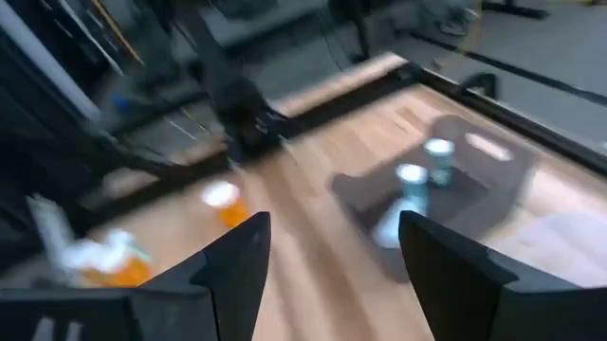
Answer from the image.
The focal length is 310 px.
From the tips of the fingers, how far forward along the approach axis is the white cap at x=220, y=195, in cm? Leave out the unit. 30.8
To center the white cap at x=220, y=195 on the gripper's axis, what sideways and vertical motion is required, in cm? left 14.2 and down 13.6
